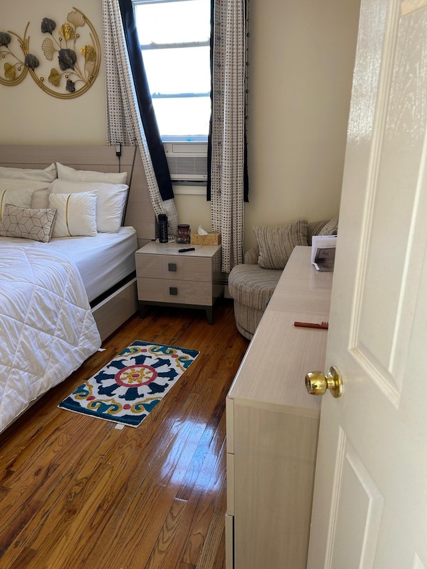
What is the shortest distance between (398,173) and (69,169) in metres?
3.27

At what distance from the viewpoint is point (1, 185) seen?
10.8 ft

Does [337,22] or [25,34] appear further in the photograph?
[25,34]

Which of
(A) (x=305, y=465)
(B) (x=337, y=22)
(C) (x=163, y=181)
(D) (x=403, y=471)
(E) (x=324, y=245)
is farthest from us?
(C) (x=163, y=181)

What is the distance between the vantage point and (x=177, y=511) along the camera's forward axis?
162 centimetres

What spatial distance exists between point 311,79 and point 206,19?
909 millimetres

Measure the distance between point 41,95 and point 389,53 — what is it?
11.9 ft

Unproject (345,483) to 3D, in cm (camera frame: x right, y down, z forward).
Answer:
(25, 38, 80)

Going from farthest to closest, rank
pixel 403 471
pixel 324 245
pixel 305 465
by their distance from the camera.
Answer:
pixel 324 245
pixel 305 465
pixel 403 471

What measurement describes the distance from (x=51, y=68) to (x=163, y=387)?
109 inches

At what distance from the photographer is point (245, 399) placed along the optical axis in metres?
1.11

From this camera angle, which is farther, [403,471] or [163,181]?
[163,181]

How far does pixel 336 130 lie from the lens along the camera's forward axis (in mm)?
3021

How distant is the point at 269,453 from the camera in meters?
1.13

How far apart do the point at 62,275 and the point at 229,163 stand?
1504 millimetres

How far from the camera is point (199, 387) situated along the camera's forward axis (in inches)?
95.4

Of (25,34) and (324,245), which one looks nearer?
(324,245)

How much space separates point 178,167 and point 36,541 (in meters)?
2.70

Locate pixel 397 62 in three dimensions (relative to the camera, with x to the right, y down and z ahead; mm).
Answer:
(244, -295, 557)

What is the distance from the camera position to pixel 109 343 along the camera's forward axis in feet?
9.62

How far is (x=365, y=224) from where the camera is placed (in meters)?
0.67

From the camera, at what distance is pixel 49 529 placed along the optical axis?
1.55 meters

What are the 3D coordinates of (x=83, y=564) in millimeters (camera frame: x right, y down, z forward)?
(-442, 954, 1428)
